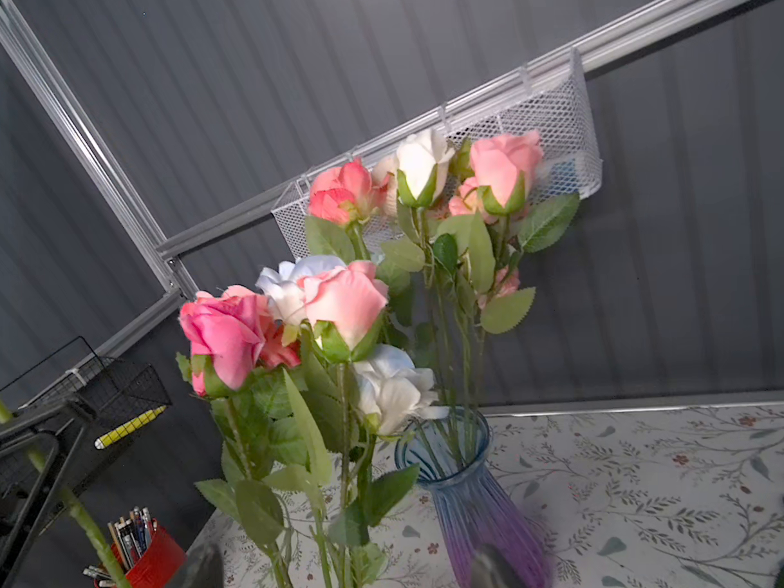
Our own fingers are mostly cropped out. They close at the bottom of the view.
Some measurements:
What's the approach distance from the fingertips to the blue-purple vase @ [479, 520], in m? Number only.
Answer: 0.243
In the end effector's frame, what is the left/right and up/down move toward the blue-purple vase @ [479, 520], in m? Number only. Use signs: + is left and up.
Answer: (-0.139, -0.278)
